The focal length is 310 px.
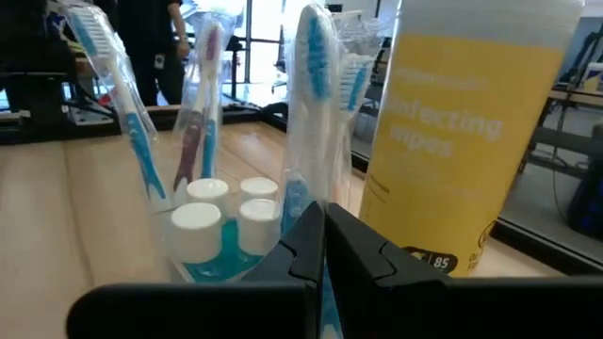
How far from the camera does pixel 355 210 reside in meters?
0.352

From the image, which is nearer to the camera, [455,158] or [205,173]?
[455,158]

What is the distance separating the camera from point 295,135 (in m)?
0.118

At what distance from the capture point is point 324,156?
0.113 metres

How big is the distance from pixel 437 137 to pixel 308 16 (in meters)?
0.120

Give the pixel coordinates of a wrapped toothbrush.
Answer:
(303, 179)

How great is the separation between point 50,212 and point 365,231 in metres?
0.334

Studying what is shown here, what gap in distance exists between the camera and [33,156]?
0.397m

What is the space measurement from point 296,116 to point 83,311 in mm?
93

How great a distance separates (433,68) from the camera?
0.180 metres

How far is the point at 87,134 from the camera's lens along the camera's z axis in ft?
1.545

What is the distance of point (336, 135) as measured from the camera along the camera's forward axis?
0.377 ft

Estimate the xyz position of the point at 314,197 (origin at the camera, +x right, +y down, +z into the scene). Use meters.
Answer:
(0.005, 0.011, 0.116)

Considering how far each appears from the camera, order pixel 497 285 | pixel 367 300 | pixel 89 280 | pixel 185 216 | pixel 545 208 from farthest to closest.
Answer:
pixel 545 208 → pixel 89 280 → pixel 185 216 → pixel 367 300 → pixel 497 285

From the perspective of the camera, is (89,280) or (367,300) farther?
(89,280)

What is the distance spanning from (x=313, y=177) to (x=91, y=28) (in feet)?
0.549

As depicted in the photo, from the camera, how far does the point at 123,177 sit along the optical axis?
37.2cm

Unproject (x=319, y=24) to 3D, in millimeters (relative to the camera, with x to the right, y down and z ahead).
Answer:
(7, -49, 106)
